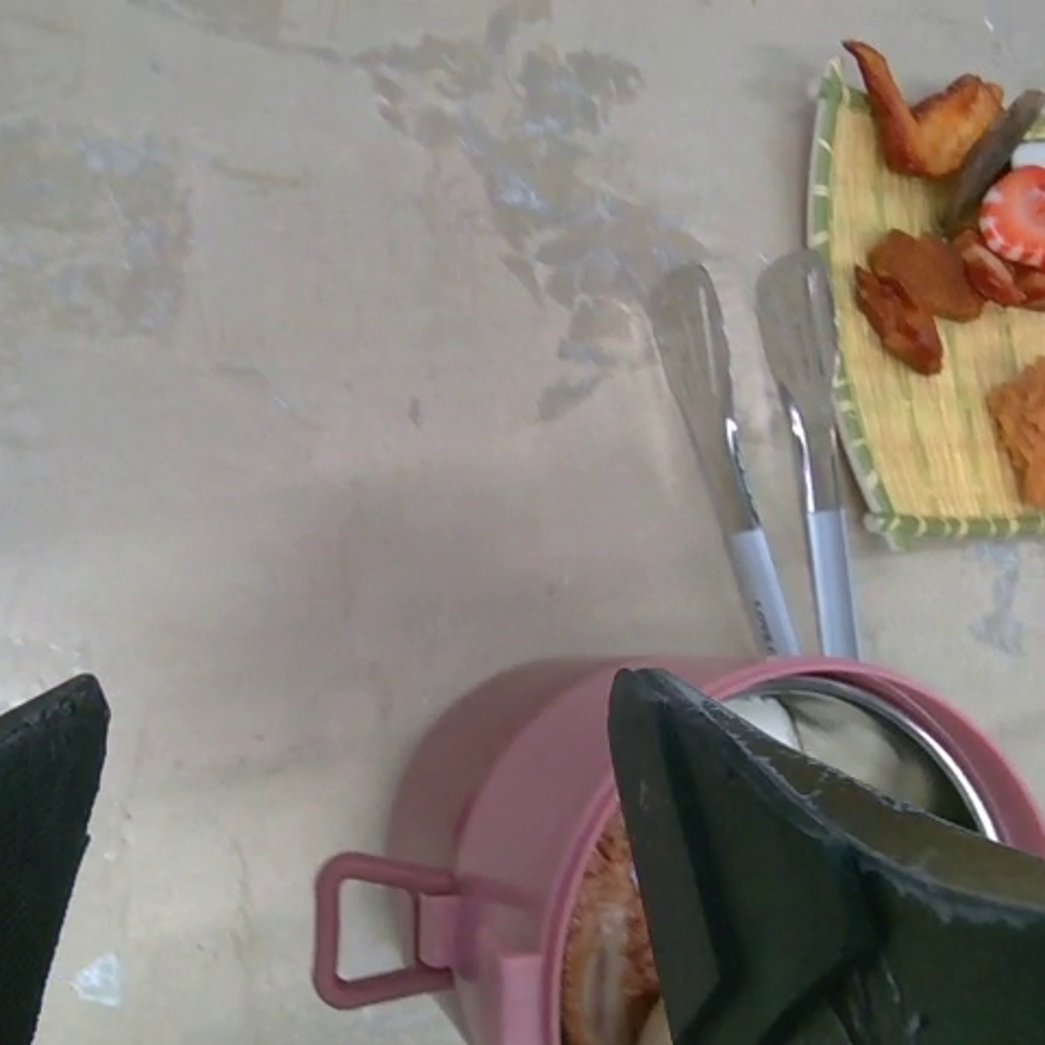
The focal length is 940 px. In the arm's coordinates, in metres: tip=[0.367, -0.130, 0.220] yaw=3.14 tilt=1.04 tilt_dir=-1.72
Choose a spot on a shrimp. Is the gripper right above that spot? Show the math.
Shrimp: pixel (1043, 216)
Where the gripper would land: (255, 694)
Gap right in the image ≈ 0.354 m
Gap up in the image ≈ 0.224 m
Image right, in the arm's axes = (cos(yaw), sin(yaw)) = (cos(3.14), sin(3.14)) = (-1.000, 0.002)
Image up, in the arm's axes = (-sin(yaw), cos(yaw)) = (-0.002, -1.000)
Move = gap right × image right + gap up × image up = 0.354 × (-1.000, 0.002) + 0.224 × (-0.002, -1.000) = (-0.354, -0.223) m
Goal = tip + move = (0.367, -0.130) + (-0.354, -0.223) = (0.013, -0.353) m
Length of the move = √((-0.354)² + (-0.223)²) = 0.418 m
Lined up (within 0.02 m)? 0.418 ≥ 0.02, so no
